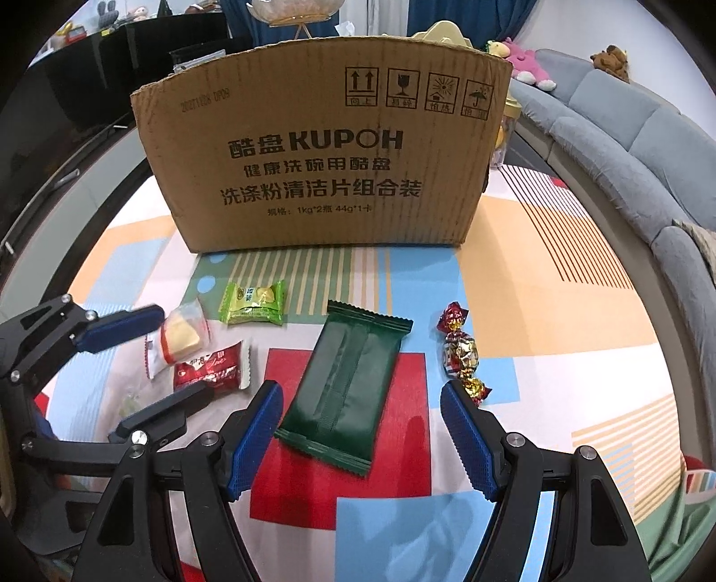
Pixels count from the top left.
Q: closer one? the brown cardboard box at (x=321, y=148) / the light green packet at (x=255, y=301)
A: brown cardboard box
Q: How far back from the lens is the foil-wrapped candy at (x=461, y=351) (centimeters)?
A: 14.5
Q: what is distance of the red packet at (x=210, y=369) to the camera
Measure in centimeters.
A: 13.8
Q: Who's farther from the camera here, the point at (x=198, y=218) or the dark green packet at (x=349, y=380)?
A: point at (x=198, y=218)
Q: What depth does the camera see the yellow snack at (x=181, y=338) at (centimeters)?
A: 15.7
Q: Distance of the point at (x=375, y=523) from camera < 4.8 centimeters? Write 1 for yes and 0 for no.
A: 0
